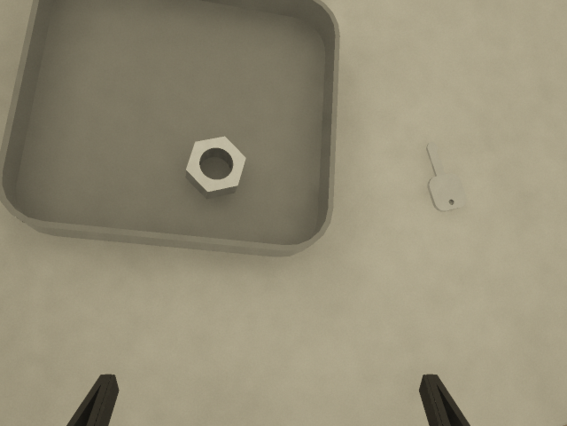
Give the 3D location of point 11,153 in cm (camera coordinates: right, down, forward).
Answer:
(-15.2, -3.4, 27.1)

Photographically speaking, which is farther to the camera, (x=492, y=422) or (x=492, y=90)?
(x=492, y=90)

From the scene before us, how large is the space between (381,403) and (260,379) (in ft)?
0.25

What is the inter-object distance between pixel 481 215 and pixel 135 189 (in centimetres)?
23.5

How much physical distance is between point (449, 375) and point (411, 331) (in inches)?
1.45

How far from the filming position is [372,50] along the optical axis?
0.36 meters

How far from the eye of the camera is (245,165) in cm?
31.4

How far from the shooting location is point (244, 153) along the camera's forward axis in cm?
31.6

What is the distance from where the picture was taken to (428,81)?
361 millimetres

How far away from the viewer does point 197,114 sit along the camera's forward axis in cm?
31.5

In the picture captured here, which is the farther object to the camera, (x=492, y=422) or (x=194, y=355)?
(x=492, y=422)

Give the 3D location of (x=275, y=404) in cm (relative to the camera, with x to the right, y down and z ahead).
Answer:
(-0.5, 11.3, 28.7)

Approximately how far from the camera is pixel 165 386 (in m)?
0.28

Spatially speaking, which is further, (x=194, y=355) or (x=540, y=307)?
(x=540, y=307)

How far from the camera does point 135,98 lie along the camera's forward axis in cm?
30.9

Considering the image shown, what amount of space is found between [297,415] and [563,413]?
18.0cm

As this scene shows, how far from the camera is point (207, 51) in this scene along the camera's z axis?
327mm
